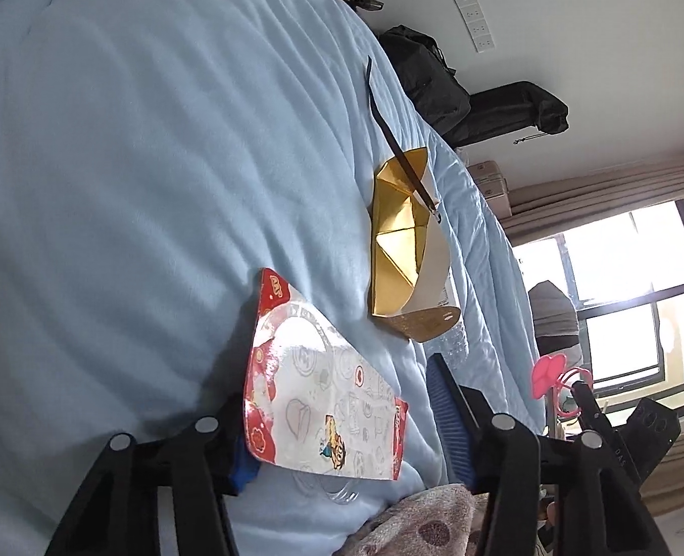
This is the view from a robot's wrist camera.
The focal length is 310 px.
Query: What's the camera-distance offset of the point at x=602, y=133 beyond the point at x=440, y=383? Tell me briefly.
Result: By about 116.0 centimeters.
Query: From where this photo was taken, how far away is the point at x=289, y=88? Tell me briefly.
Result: 13.1 centimeters or so.
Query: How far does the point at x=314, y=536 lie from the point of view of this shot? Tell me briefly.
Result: 12.2 centimeters.
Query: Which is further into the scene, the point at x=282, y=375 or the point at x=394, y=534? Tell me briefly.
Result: The point at x=394, y=534 is further away.
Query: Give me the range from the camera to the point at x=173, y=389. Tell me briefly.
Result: I'd say 7.6 centimeters.
